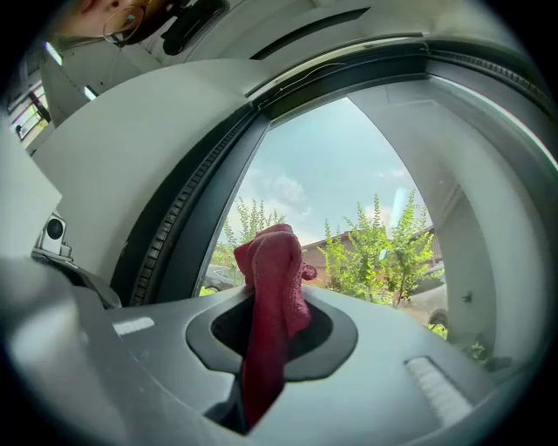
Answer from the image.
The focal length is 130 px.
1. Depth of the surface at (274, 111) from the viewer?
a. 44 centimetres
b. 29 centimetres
a
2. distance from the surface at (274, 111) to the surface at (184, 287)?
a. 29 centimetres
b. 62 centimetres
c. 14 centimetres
b
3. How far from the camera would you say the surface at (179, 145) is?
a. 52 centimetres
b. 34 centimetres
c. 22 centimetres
c
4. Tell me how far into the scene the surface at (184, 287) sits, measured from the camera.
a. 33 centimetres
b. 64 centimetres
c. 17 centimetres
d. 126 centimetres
c
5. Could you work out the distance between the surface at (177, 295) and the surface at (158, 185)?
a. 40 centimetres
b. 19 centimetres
b
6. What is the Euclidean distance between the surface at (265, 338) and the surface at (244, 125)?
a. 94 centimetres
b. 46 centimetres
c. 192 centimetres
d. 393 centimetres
b
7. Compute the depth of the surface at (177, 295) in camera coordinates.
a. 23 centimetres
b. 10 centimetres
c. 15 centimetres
c
